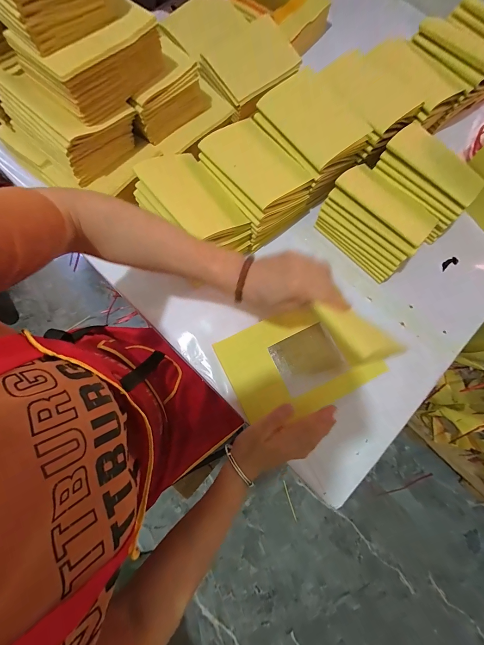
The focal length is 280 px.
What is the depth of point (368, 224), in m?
0.433
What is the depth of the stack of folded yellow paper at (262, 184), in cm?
48.2
